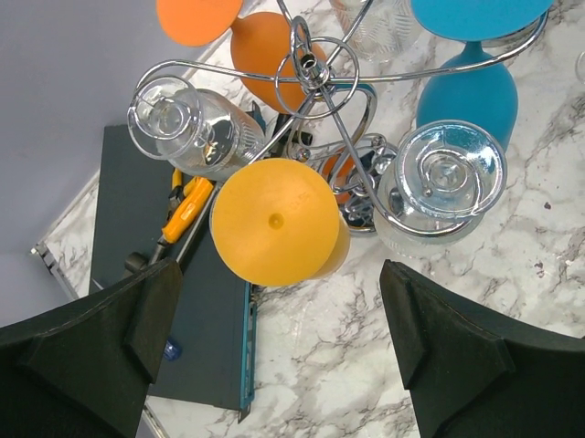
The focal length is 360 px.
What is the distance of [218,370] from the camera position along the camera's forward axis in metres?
0.520

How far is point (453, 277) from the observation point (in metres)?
0.489

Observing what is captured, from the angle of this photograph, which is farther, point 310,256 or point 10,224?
point 10,224

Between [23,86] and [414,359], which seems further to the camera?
[23,86]

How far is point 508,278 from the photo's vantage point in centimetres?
47.1

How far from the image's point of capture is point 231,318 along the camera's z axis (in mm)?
524

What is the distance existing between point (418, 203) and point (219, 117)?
6.31 inches

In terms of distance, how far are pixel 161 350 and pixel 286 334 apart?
0.429 metres

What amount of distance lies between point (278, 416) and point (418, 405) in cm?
48.4

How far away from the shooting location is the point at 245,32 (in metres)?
0.293

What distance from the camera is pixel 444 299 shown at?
0.321 ft

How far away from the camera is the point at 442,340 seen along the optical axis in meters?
0.092

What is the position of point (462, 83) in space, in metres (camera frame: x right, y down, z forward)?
(0.121, -0.101, 0.257)

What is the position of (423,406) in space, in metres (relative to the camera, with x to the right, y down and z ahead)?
(0.038, 0.055, 0.106)

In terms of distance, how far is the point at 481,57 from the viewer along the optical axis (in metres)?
0.243

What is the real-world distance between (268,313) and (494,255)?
334 mm

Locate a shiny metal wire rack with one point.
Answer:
(315, 78)

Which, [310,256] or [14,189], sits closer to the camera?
[310,256]
